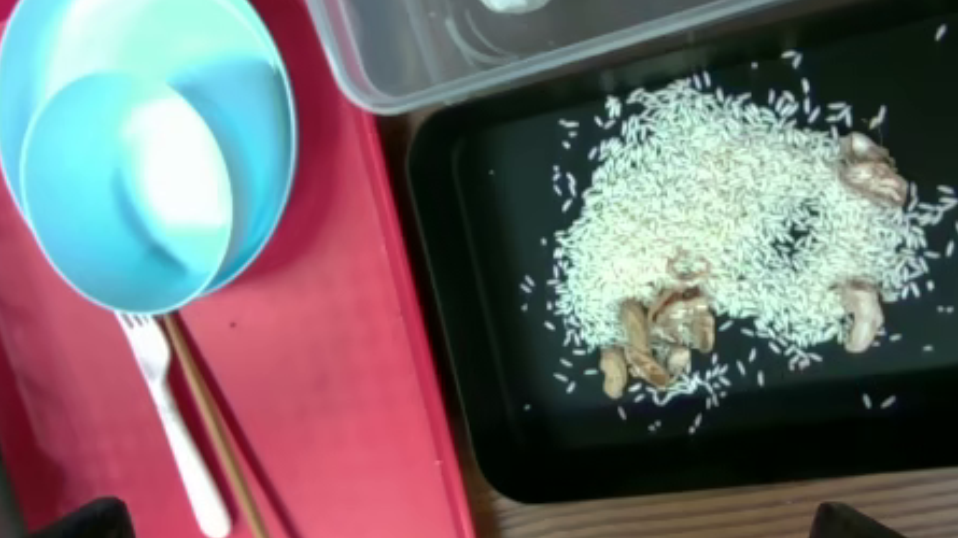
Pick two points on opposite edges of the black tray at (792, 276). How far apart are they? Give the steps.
Physical size ≈ 19.5 cm
Endpoints: (770, 27), (811, 475)
Apparent size = √((811 - 770)² + (475 - 27)²) = 450 px
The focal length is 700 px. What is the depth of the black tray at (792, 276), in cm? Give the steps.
Distance from the camera = focal length × physical size / apparent size = 700 × 19.5 / 450 = 30.3 cm
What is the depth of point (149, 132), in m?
0.377
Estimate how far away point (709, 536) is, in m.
0.346
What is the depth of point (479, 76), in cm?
23.5
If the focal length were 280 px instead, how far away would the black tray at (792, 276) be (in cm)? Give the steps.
Distance from the camera = focal length × physical size / apparent size = 280 × 19.5 / 450 = 12.1 cm
